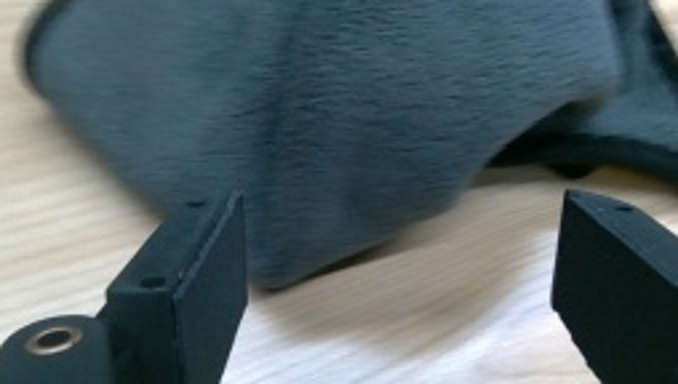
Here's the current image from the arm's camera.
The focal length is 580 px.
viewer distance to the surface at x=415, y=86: 13.8 cm
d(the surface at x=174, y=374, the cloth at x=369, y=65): 8.8 cm
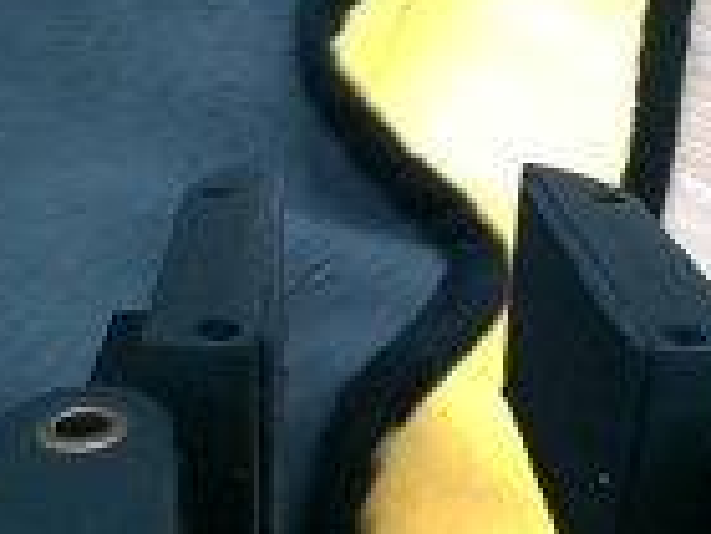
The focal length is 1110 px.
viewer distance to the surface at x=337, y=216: 19.8 cm
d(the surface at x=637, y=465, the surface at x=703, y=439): 0.5 cm
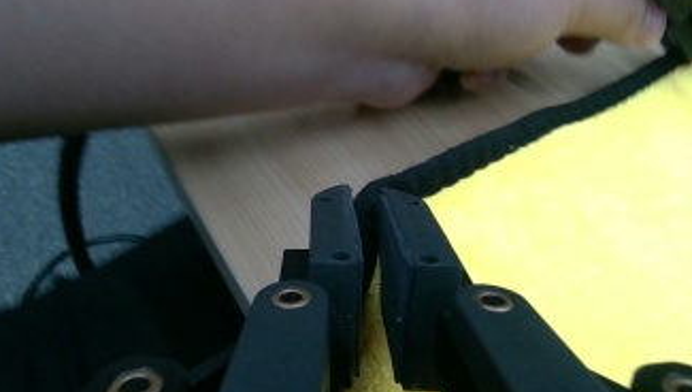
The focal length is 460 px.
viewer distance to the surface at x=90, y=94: 14.6 cm
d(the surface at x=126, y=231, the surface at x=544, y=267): 87.7 cm
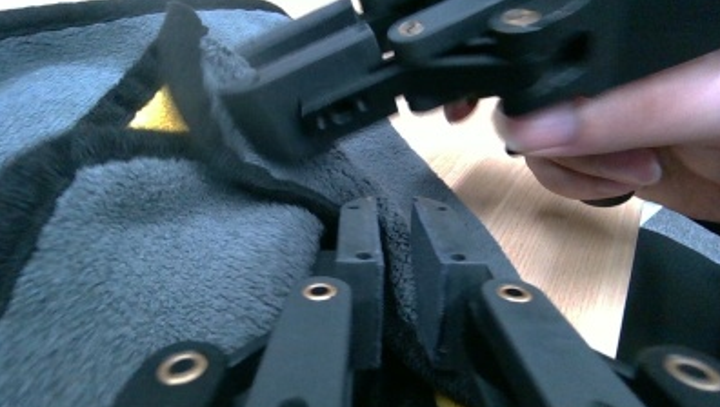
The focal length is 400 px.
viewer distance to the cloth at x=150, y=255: 8.9 cm
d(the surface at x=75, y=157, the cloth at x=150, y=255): 3.2 cm
